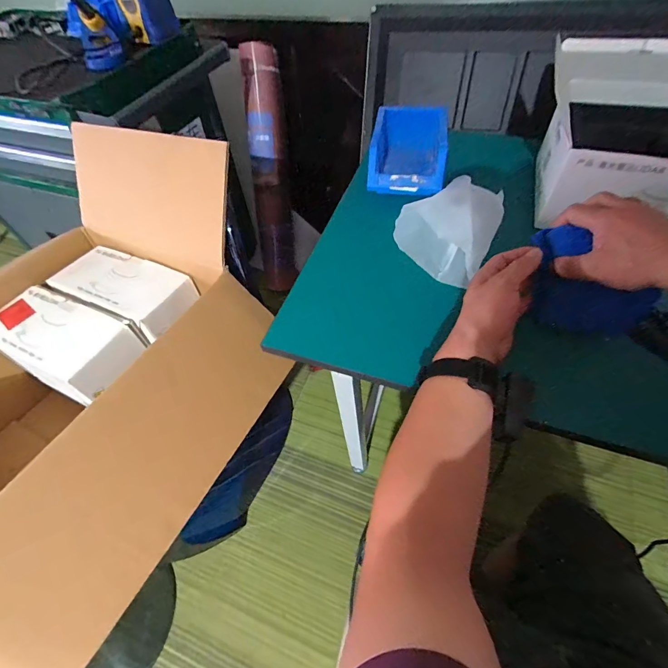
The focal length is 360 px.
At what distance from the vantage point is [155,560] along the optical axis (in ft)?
1.464

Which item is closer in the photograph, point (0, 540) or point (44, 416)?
point (0, 540)

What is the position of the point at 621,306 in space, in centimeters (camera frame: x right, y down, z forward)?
(30.4, -2.9, 37.9)

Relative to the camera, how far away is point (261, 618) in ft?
2.846

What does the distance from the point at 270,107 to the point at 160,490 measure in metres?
1.103

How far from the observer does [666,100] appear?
665mm

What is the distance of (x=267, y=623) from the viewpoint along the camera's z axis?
2.826ft

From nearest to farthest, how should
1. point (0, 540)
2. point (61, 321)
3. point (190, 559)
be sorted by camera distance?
point (0, 540) < point (61, 321) < point (190, 559)

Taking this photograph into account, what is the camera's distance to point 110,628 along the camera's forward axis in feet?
1.338

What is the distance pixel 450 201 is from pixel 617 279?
0.238m

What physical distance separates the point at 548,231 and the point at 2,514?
676mm

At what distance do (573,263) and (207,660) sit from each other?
42.94 inches

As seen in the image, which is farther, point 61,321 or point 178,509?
point 61,321

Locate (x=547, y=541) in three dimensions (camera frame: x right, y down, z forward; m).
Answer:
(0.311, 0.302, 0.523)

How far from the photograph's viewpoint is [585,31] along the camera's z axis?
37.92 inches

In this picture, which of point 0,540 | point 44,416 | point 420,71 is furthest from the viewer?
point 420,71

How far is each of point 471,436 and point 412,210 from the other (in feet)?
1.076

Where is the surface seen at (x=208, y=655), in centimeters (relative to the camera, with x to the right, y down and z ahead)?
(-29.1, 74.7, 83.3)

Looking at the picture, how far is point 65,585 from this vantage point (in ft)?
1.299

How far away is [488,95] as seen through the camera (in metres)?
0.809

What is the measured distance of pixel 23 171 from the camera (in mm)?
922

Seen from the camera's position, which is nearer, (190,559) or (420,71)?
(420,71)

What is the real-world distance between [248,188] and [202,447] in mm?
1015
